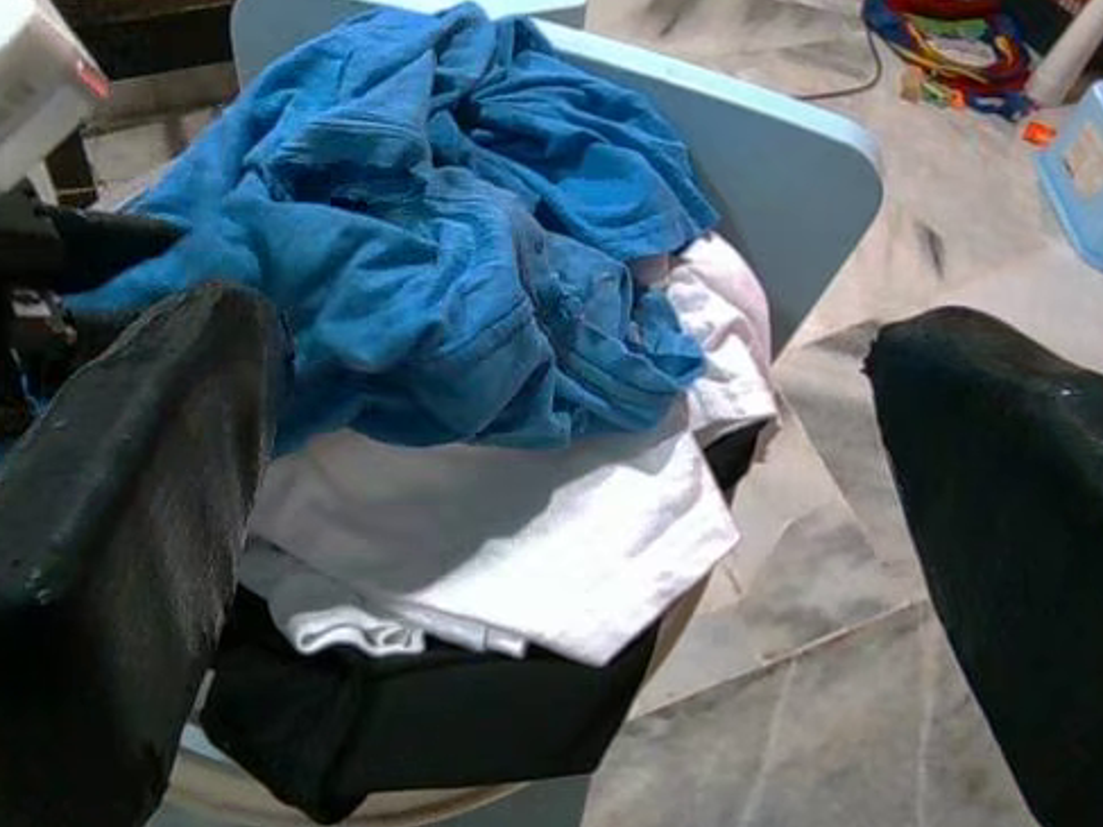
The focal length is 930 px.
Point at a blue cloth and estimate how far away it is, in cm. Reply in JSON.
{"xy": [438, 193], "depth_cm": 33.9}
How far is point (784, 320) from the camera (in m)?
0.54
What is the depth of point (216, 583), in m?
0.09
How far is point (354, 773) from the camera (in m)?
0.29
